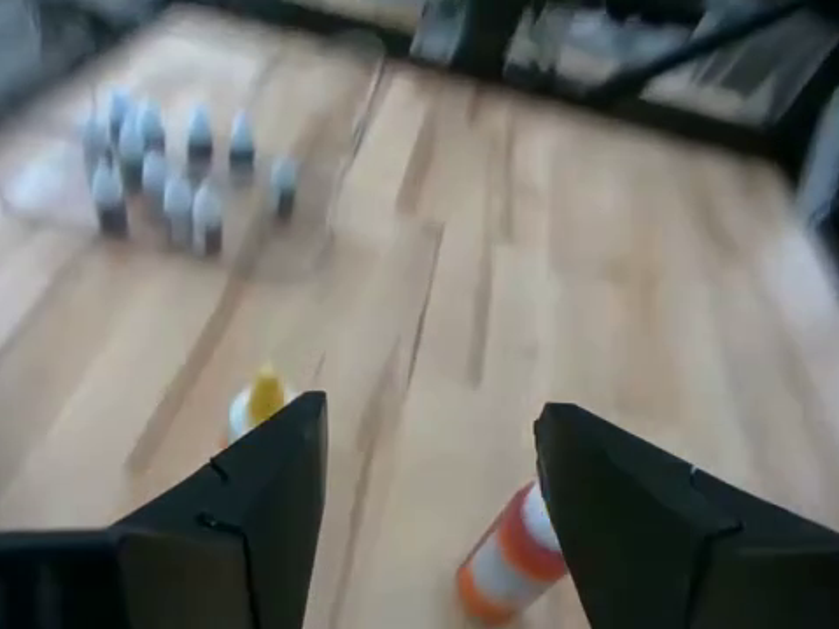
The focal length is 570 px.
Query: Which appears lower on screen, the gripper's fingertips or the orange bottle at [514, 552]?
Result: The orange bottle at [514, 552] is lower in the image.
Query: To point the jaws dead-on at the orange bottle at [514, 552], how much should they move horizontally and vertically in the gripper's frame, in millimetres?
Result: The in-plane displacement from the gripper axis to the orange bottle at [514, 552] amounts to 41 millimetres to the right and 110 millimetres down.
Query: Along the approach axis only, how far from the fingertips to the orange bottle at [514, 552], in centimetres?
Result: That'd be 8.6 centimetres.
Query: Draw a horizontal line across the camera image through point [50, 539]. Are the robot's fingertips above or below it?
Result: In the camera image, the robot's fingertips are above point [50, 539].
